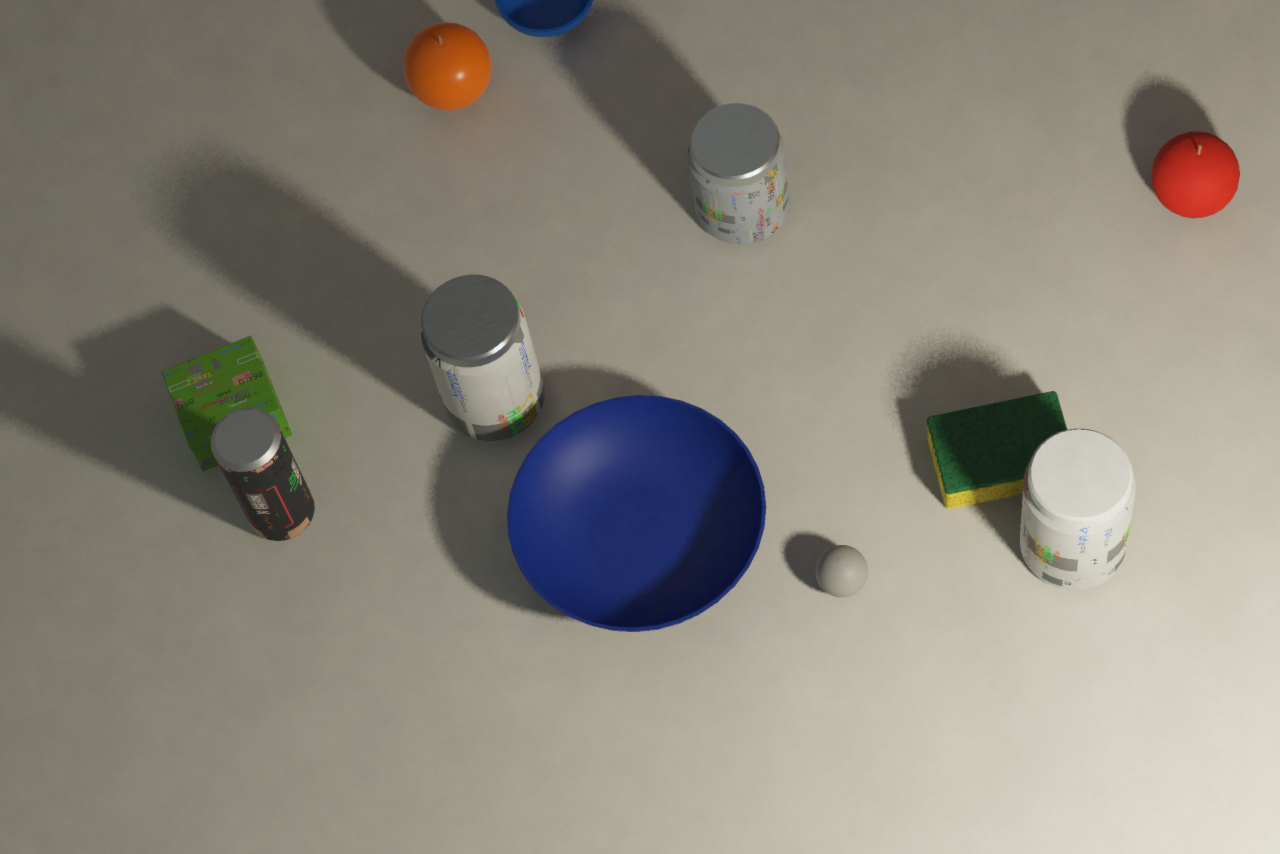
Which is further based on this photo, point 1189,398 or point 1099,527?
point 1189,398

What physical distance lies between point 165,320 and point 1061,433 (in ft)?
2.456

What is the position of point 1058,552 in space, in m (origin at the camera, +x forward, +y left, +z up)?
(2.006, -0.306, -0.092)

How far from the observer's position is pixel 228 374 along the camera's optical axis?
2168mm

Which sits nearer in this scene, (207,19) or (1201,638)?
(1201,638)

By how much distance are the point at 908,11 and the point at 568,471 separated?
51.3 centimetres

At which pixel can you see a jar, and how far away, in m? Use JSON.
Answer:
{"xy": [482, 357], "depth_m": 2.051}

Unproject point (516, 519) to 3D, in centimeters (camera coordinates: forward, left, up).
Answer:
(209.3, 9.4, -7.1)

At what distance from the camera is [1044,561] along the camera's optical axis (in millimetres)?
2034

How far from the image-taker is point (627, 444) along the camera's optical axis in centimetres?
213.9

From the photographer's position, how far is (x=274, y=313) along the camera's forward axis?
2243 mm

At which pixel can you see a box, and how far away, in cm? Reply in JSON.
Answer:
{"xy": [220, 393], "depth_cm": 216.1}

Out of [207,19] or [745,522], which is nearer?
[745,522]

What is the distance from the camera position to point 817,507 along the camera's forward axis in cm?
211.7

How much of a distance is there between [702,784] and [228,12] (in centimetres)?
82.7

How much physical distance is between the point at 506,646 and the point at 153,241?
484 millimetres

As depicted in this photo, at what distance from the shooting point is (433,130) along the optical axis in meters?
2.309

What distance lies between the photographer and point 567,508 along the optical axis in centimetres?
212.7

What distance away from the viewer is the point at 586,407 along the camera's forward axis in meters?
2.121
